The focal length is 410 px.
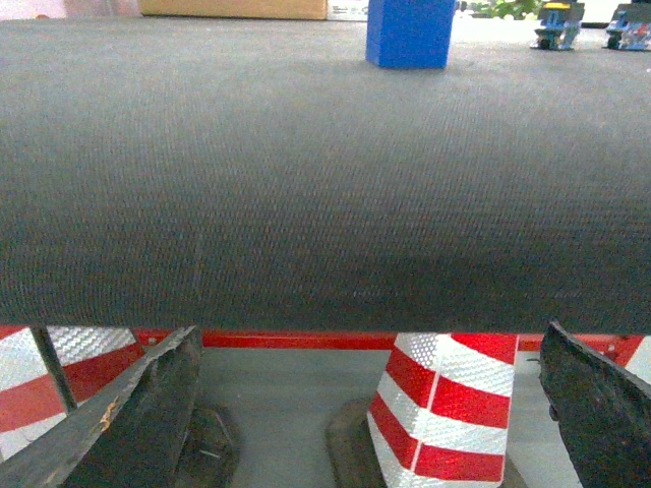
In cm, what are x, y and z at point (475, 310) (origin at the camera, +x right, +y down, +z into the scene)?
(5.1, 2.1, 14.9)

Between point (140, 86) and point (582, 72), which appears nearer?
point (140, 86)

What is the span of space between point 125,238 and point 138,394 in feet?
0.266

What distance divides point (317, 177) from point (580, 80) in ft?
0.689

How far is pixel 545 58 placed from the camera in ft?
1.156

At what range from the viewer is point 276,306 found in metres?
0.146

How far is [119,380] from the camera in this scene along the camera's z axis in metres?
0.079

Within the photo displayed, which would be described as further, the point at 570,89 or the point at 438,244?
the point at 570,89

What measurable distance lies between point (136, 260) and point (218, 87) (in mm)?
120

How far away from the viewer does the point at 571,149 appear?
0.164 m

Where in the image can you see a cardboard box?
(234, 9)

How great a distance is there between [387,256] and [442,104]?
0.103 meters

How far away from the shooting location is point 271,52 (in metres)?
0.320

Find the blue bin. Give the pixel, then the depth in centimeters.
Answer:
(410, 33), 25.9 centimeters

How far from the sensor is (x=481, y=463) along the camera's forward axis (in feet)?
2.162

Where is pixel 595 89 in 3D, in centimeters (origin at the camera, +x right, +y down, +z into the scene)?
(15.0, -9.5, 23.6)

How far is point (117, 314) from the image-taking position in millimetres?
145

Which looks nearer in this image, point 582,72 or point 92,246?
point 92,246

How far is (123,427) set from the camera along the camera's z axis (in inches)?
2.74
